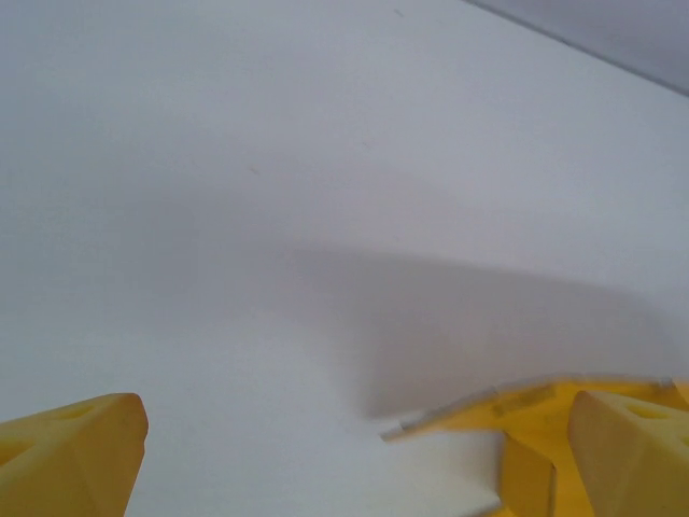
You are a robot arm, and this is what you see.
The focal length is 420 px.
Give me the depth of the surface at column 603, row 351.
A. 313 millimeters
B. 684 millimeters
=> A.
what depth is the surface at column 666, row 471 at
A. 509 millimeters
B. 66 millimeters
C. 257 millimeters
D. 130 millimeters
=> B.
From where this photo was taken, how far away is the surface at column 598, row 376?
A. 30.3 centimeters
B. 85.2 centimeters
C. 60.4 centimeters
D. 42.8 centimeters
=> A.
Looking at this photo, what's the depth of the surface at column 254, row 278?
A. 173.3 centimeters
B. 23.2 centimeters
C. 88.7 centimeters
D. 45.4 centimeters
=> B.
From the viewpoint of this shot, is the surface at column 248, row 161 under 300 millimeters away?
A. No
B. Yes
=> B.
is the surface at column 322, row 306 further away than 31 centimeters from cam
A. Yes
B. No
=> B.
